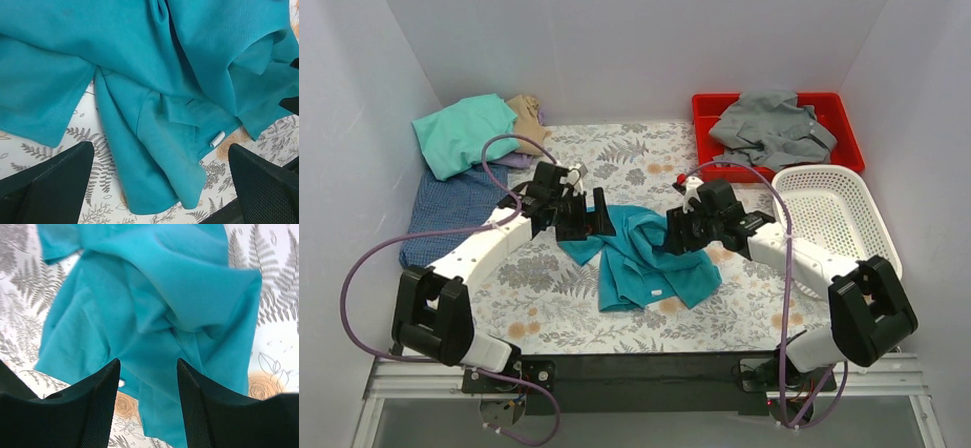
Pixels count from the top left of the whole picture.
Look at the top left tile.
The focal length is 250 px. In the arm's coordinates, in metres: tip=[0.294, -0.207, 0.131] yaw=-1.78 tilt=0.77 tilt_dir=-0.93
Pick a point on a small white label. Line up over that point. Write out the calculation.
Small white label: pixel (218, 138)
Spot straight below the gripper: (99, 105)
Gap right in the image ≈ 0.151 m
Gap up in the image ≈ -0.066 m
Image right, in the arm's axes = (cos(yaw), sin(yaw)) = (cos(-1.78), sin(-1.78)) = (-0.208, -0.978)
Image up, in the arm's axes = (-sin(yaw), cos(yaw)) = (0.978, -0.208)
Move = gap right * image right + gap up * image up = 0.151 * (-0.208, -0.978) + (-0.066) * (0.978, -0.208) = (-0.096, -0.134) m
New position = tip + move = (0.294, -0.207) + (-0.096, -0.134) = (0.198, -0.341) m
Distance to move = sqrt((-0.096)^2 + (-0.134)^2) = 0.165 m
Lined up before moving (within 0.02 m)? 0.165 >= 0.02, so no
